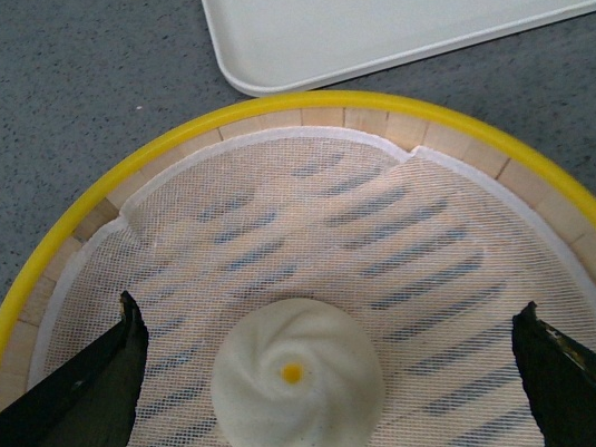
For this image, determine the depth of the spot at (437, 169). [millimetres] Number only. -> 185
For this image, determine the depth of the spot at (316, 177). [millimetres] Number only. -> 198
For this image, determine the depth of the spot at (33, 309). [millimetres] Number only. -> 154
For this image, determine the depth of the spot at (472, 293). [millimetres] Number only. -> 175
